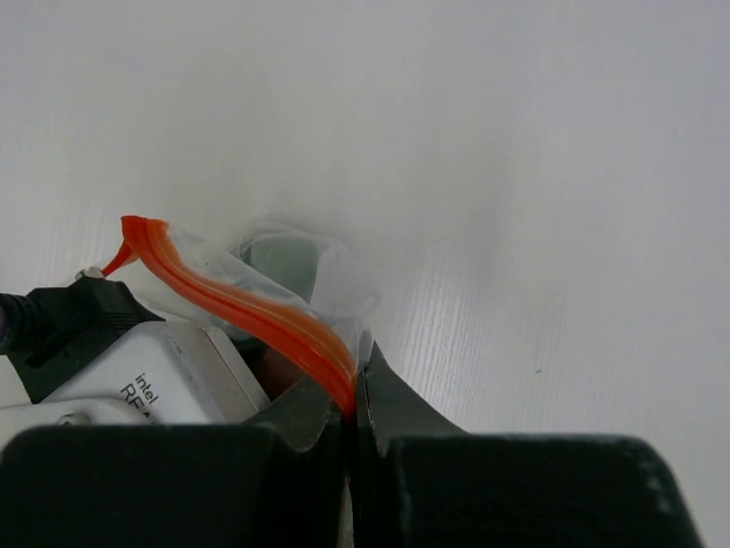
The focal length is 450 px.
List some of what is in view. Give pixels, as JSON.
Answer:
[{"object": "orange-red zip strip", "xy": [239, 301]}]

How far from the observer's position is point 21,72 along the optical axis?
319 millimetres

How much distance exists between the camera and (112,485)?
0.03 m

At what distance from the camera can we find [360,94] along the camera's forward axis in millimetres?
332

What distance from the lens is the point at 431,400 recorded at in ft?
1.09

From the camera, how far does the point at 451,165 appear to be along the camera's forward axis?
33.5 cm

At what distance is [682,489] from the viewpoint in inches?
13.43

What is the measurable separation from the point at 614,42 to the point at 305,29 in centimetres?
23.5

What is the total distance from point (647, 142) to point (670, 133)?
2.0 cm

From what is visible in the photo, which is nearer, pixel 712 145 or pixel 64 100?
pixel 64 100

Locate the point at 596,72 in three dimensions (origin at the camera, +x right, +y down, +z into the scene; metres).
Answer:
(0.177, -0.154, 0.342)

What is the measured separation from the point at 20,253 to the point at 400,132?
286mm

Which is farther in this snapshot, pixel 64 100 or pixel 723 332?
pixel 723 332

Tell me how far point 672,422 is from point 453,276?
20.4 cm

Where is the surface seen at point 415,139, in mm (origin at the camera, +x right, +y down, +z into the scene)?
(37, -99, 333)

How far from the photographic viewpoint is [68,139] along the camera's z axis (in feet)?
1.05

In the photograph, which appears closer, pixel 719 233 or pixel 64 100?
pixel 64 100

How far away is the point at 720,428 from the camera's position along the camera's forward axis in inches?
13.54
